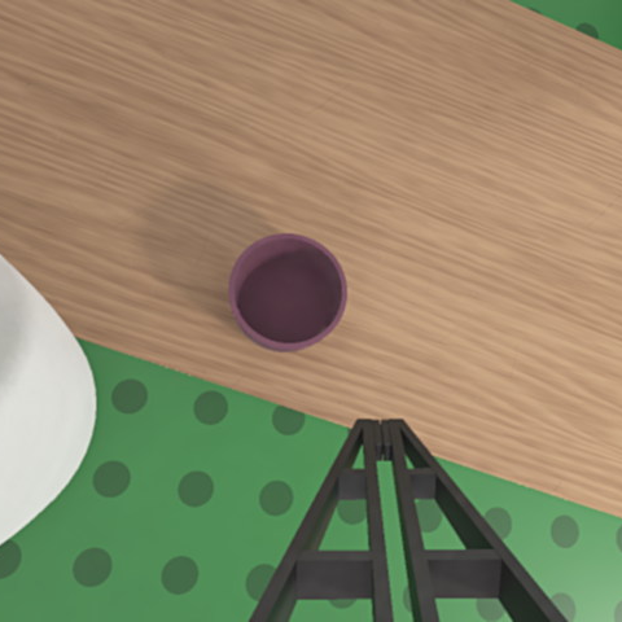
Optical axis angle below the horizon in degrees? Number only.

76

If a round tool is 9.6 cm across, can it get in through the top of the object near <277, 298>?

No

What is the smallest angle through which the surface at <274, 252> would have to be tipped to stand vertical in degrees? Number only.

5

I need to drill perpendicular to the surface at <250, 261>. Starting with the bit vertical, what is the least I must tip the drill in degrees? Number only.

85

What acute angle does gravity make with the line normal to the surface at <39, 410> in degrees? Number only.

89

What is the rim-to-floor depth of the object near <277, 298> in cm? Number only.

2.6

